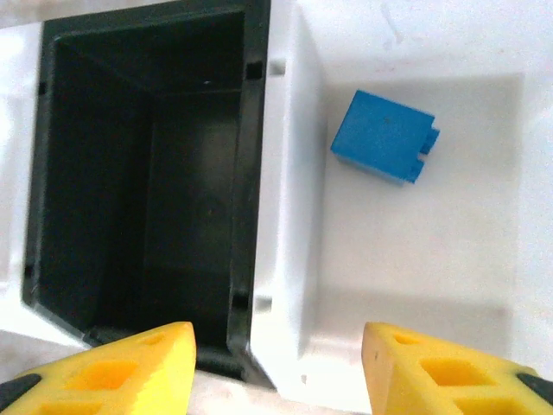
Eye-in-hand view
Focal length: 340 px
The Euclidean distance from the gripper fingertips to the black plastic bin at (251, 173) is 6.3 centimetres.
